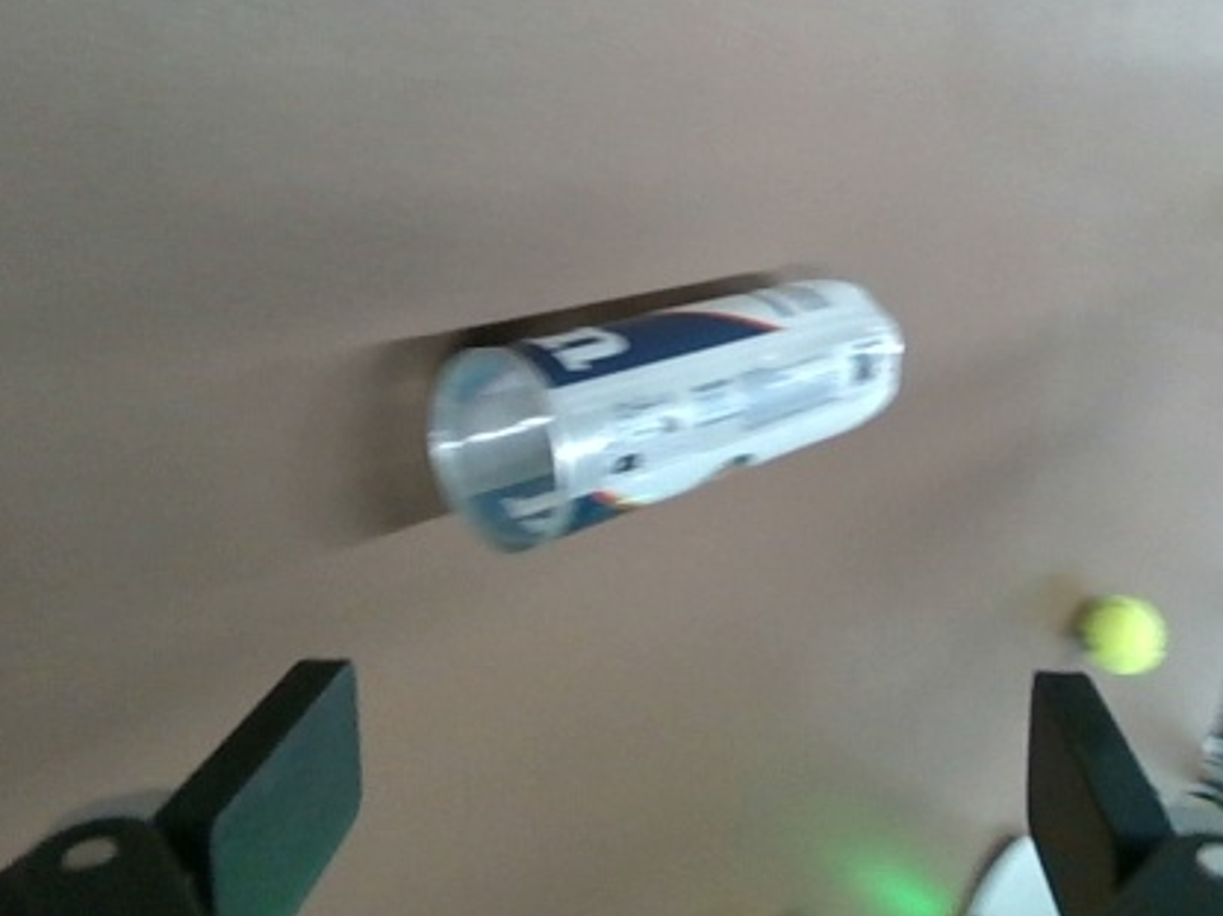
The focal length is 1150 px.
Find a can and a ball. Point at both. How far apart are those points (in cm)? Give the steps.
Can: pixel (576, 428), depth ≈ 39.5 cm
Ball: pixel (1121, 628), depth ≈ 100.7 cm
Difference in the image plane ≈ 45.2 cm
Depth difference = 100.7 - 39.5 = 61.2 cm
Distance = √(difference in the image plane² + depth difference²) = √(45.2² + 61.2²) = 76.1 cm
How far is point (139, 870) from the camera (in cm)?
10.3
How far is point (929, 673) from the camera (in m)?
0.82
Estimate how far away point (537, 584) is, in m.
0.50
